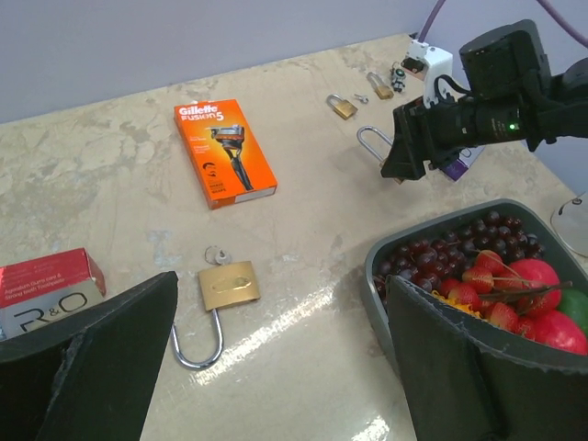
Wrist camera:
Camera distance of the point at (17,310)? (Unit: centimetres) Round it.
34 cm
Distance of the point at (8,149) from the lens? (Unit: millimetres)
459 mm
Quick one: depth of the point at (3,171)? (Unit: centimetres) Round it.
44 cm
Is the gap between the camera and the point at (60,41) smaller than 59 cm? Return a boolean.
true
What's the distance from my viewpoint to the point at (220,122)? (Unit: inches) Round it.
22 in
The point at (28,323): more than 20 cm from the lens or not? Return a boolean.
true
